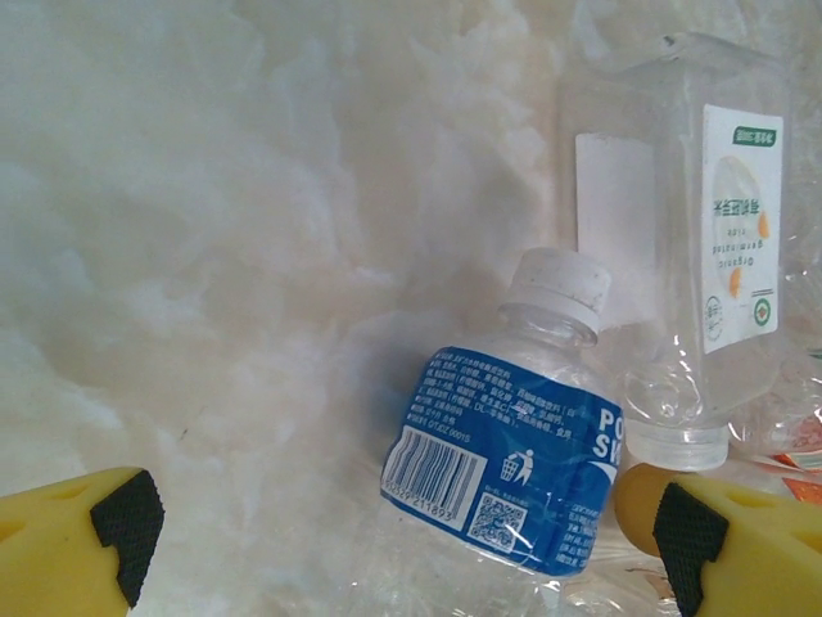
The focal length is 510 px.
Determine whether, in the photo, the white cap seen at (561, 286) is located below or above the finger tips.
Above
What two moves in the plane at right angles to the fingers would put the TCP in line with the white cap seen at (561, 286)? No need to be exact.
Right by 5 centimetres, then up by 1 centimetre
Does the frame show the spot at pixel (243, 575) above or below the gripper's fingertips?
Below
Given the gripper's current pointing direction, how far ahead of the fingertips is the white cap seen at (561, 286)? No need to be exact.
About 7 centimetres
